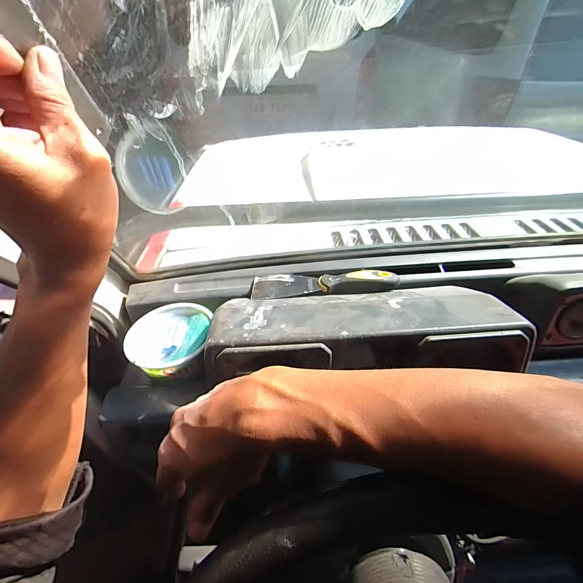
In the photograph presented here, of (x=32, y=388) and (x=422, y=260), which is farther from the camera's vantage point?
(x=422, y=260)

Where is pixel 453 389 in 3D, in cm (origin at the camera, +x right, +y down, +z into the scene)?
(8.0, 4.8, 15.8)

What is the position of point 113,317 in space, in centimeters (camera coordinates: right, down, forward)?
(-26.2, 3.9, 46.9)

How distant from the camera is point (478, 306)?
1.175 feet

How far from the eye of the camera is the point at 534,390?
149 millimetres

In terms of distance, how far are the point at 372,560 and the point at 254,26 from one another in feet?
1.256

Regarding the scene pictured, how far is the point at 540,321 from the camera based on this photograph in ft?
1.396

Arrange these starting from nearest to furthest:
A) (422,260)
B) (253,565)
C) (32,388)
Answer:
(253,565), (32,388), (422,260)

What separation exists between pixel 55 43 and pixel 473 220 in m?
0.757

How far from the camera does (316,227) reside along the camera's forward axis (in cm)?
70.9

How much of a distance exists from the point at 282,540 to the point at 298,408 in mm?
64

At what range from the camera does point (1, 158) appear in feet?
0.430

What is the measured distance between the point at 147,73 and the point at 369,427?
22.4 cm

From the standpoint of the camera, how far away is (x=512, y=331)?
0.322m

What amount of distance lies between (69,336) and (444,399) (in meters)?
0.211

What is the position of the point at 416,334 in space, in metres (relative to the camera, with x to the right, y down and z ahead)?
(0.125, 0.043, 0.317)

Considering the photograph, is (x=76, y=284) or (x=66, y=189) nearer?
(x=66, y=189)

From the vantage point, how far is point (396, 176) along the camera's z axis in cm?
93.0

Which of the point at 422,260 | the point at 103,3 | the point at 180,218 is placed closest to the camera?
the point at 103,3

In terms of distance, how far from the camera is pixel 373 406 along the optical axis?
0.162 m

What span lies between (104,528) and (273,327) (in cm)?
60.6

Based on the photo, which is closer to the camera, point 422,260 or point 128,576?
point 422,260

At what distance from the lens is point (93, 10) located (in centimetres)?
14.4
